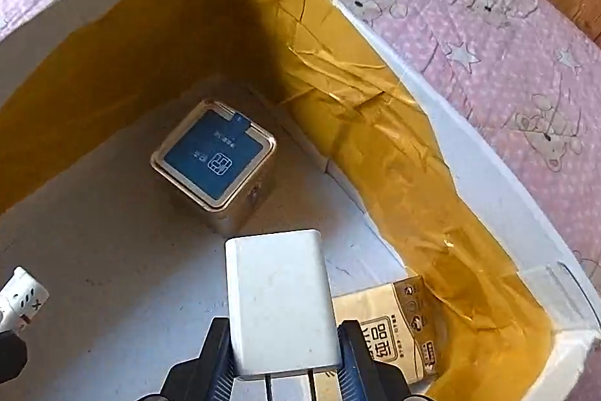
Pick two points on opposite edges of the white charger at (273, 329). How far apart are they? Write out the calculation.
Real span ~ 2.9 cm
Opposite edges: (231, 335), (335, 322)
Span in pixels = sqrt((335 - 231)**2 + (335 - 322)**2) = 105 px
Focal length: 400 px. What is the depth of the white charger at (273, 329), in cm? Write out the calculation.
Distance from the camera = focal length * real span / span in pixels = 400 * 2.9 / 105 = 11.0 cm
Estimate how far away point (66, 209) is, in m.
0.203
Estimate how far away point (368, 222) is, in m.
0.209
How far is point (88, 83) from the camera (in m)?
0.174
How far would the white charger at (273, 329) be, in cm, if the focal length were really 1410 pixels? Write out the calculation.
Distance from the camera = focal length * real span / span in pixels = 1410 * 2.9 / 105 = 38.9 cm
